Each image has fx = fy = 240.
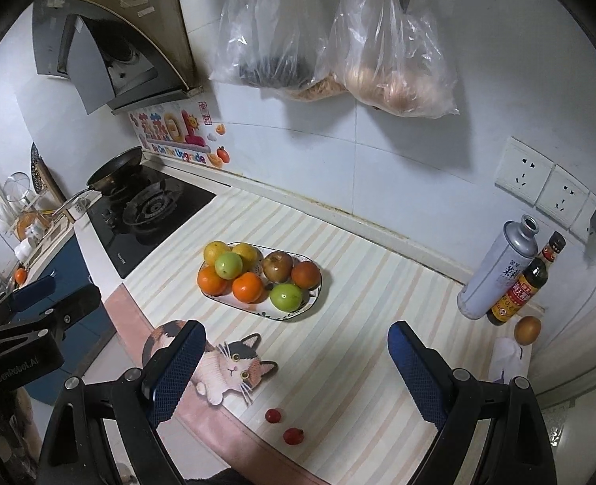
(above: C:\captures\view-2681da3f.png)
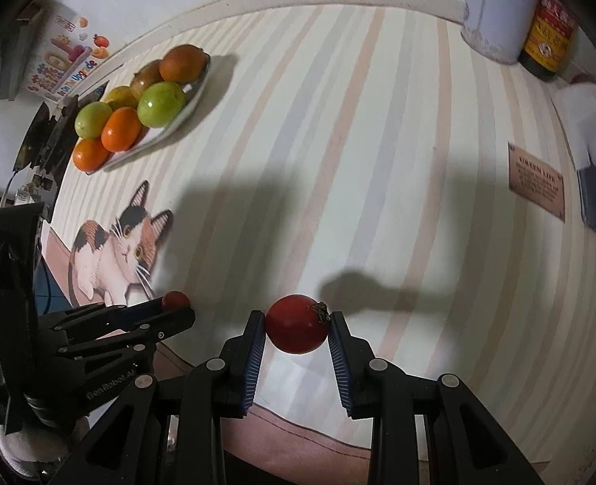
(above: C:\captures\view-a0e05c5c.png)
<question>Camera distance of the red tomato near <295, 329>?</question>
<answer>10.9 cm</answer>
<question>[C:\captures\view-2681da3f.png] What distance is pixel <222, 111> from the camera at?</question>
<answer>57.1 cm</answer>
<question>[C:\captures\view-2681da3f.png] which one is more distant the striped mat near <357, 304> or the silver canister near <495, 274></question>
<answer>the striped mat</answer>
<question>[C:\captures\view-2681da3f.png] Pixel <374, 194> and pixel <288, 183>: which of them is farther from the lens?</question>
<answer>pixel <288, 183></answer>
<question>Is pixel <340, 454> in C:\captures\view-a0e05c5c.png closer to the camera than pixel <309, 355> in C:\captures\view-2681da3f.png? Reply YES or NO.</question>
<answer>YES</answer>
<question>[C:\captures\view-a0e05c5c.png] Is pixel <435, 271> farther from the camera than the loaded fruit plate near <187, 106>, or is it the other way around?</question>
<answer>the loaded fruit plate near <187, 106></answer>
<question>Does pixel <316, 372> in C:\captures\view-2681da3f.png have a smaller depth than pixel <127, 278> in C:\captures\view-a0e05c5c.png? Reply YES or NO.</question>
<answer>NO</answer>
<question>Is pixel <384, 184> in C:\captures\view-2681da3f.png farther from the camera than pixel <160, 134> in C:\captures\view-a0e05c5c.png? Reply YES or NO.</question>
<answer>YES</answer>
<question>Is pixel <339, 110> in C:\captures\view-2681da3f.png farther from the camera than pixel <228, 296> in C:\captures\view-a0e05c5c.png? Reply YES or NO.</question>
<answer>YES</answer>
